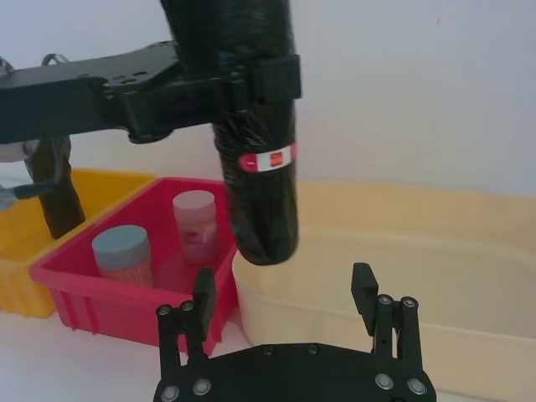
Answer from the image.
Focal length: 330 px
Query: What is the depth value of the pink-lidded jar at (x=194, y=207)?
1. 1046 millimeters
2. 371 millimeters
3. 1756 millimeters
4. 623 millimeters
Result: 2
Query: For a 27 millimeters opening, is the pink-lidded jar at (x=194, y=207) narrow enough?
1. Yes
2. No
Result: 2
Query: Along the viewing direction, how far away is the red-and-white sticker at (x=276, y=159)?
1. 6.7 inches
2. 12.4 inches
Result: 1
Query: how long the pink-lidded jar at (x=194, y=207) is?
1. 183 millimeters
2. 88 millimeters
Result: 2
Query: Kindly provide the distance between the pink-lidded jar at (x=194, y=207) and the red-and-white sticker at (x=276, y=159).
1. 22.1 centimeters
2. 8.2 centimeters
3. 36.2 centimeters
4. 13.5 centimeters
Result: 1
